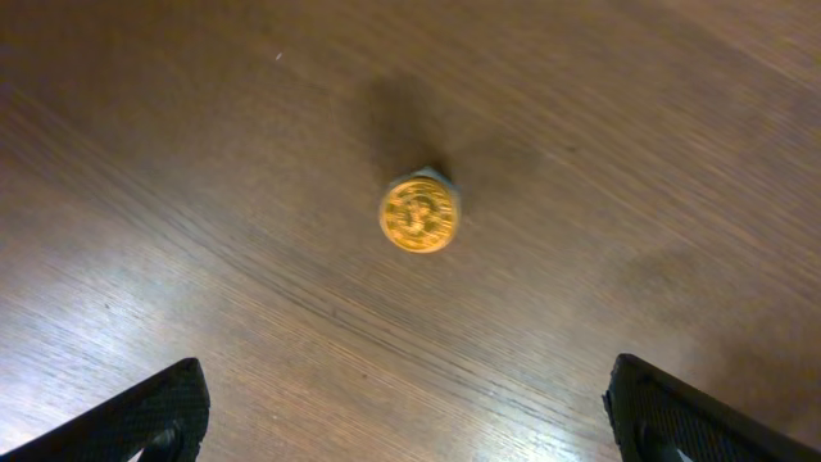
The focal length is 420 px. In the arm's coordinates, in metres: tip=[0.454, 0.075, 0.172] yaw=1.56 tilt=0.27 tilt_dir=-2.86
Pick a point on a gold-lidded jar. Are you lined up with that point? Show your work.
Gold-lidded jar: at (420, 211)
Going straight down, the gripper lands at: (430, 245)
Error right in the image ≈ -0.006 m
Error up in the image ≈ 0.019 m
Image right, in the arm's axes = (cos(yaw), sin(yaw)) = (cos(1.56), sin(1.56)) = (0.011, 1.000)
Image up, in the arm's axes = (-sin(yaw), cos(yaw)) = (-1.000, 0.011)
Move = error right × image right + error up × image up = -0.006 × (0.011, 1.000) + 0.019 × (-1.000, 0.011) = (-0.019, -0.006) m
Target = tip + move = (0.454, 0.075) + (-0.019, -0.006) = (0.435, 0.069) m
Length of the move = √((-0.019)² + (-0.006)²) = 0.01992 m
Lined up (within 0.02 m)? 0.01992 < 0.02, so yes
